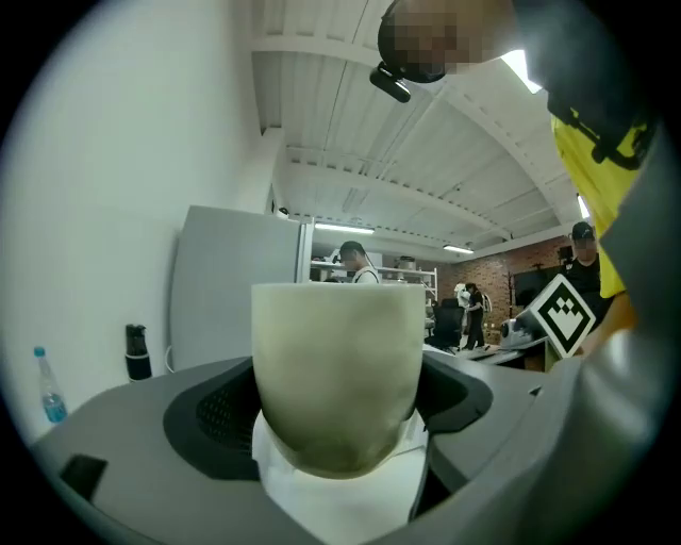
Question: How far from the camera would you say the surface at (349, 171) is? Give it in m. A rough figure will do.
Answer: Somewhere near 2.22 meters.

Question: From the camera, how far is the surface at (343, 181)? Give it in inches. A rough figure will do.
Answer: 86 inches.

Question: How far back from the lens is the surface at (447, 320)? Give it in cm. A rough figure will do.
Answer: 283 centimeters.

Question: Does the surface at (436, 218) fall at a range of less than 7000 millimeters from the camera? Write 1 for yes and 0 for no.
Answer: 1

